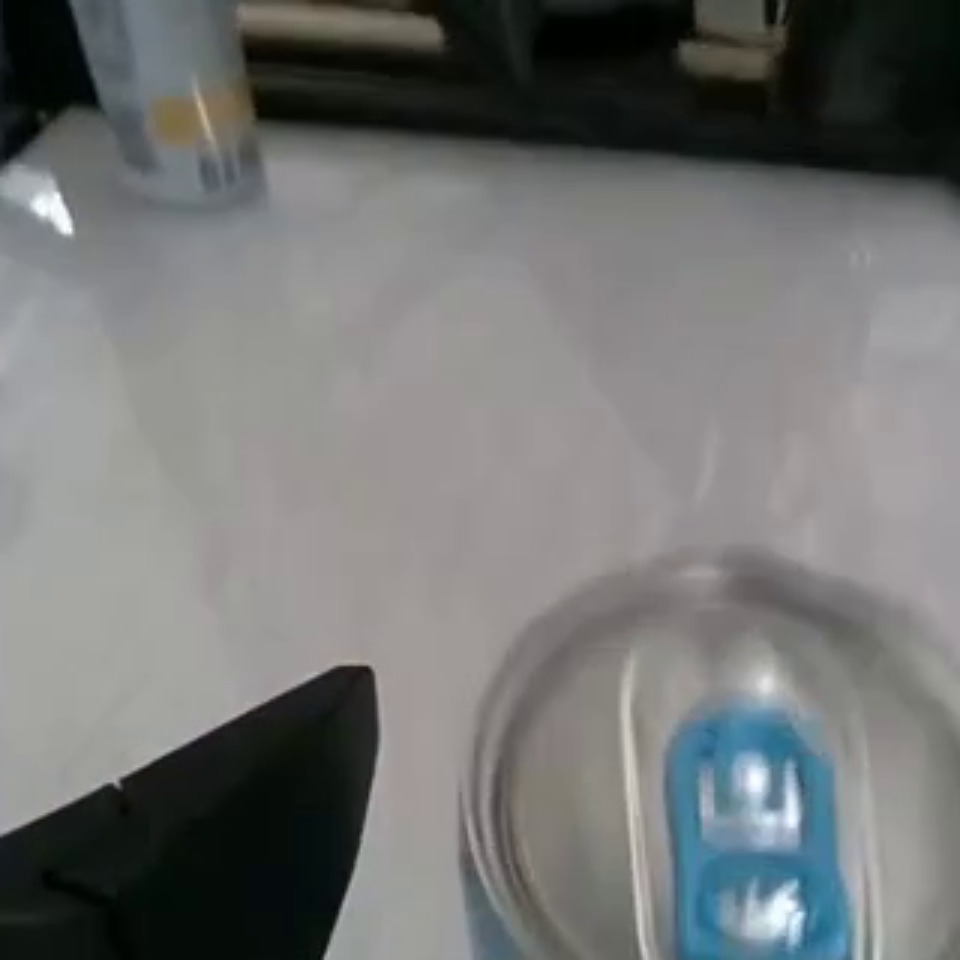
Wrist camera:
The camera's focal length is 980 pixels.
What vertical jog, in the tool frame, puts the fingertips in line with the can at (157, 43)? In cm, please.
Answer:
Should be 10.5 centimeters up.
What forward distance along the gripper's axis separates the fingertips from the can at (157, 43)? In cm, please.
Answer:
Around 30.8 centimeters forward.
how far sideways is the can at (157, 43) from the tool tip
In cm, please.
Answer:
17.5 centimeters left, approximately.
